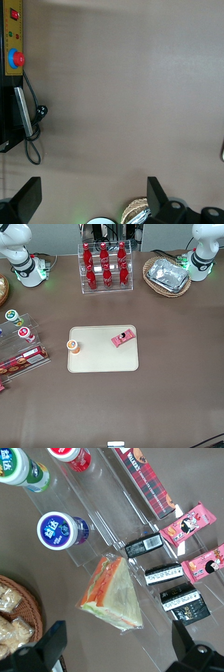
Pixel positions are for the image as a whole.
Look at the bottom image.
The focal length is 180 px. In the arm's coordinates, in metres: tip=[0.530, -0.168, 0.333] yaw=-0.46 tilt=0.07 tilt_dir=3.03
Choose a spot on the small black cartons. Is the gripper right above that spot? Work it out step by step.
Small black cartons: pixel (164, 574)
Where the gripper would land: (136, 561)
Error right in the image ≈ 0.057 m
Error up in the image ≈ -0.004 m
Image right, in the arm's axes = (cos(yaw), sin(yaw)) = (cos(-0.46), sin(-0.46)) = (0.896, -0.444)
Image up, in the arm's axes = (-sin(yaw), cos(yaw)) = (0.444, 0.896)
Move = error right × image right + error up × image up = 0.057 × (0.896, -0.444) + (-0.004) × (0.444, 0.896) = (0.049, -0.029) m
New position = tip + move = (0.530, -0.168) + (0.049, -0.029) = (0.579, -0.197) m
Length of the move = √(0.049² + (-0.029)²) = 0.057 m
Lined up (within 0.02 m)? 0.057 ≥ 0.02, so no
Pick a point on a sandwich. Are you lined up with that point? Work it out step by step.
Sandwich: pixel (111, 595)
Where the gripper would land: (136, 561)
Error right in the image ≈ -0.029 m
Error up in the image ≈ -0.012 m
Image right, in the arm's axes = (cos(yaw), sin(yaw)) = (cos(-0.46), sin(-0.46)) = (0.896, -0.444)
Image up, in the arm's axes = (-sin(yaw), cos(yaw)) = (0.444, 0.896)
Move = error right × image right + error up × image up = -0.029 × (0.896, -0.444) + (-0.012) × (0.444, 0.896) = (-0.031, 0.002) m
New position = tip + move = (0.530, -0.168) + (-0.031, 0.002) = (0.499, -0.166) m
Length of the move = √((-0.031)² + 0.002²) = 0.031 m
Lined up (within 0.02 m)? 0.031 ≥ 0.02, so no
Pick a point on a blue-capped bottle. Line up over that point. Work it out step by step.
Blue-capped bottle: pixel (57, 531)
Where the gripper would land: (136, 561)
Error right in the image ≈ -0.102 m
Error up in the image ≈ 0.080 m
Image right, in the arm's axes = (cos(yaw), sin(yaw)) = (cos(-0.46), sin(-0.46)) = (0.896, -0.444)
Image up, in the arm's axes = (-sin(yaw), cos(yaw)) = (0.444, 0.896)
Move = error right × image right + error up × image up = -0.102 × (0.896, -0.444) + 0.080 × (0.444, 0.896) = (-0.056, 0.117) m
New position = tip + move = (0.530, -0.168) + (-0.056, 0.117) = (0.474, -0.051) m
Length of the move = √((-0.056)² + 0.117²) = 0.130 m
Lined up before moving (within 0.02 m)? 0.130 ≥ 0.02, so no
